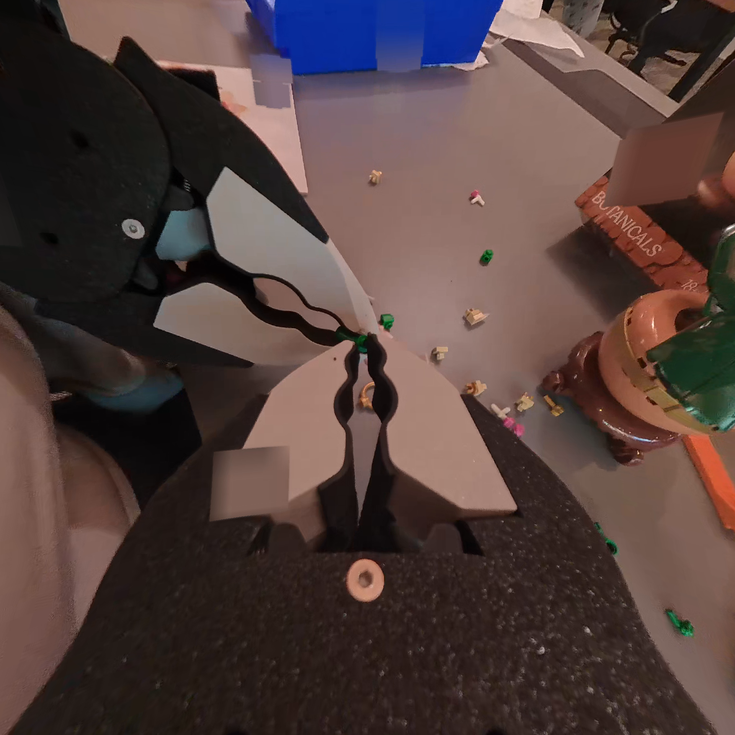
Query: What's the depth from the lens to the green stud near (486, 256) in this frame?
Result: 257 mm
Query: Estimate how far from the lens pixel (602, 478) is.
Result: 193 mm
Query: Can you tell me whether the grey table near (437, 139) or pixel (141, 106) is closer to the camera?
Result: Pixel (141, 106)
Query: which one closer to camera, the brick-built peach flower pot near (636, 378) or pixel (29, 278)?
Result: Pixel (29, 278)
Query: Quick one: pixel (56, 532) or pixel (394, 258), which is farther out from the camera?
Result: Pixel (394, 258)
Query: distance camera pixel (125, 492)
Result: 200 mm
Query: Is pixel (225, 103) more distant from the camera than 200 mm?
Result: Yes
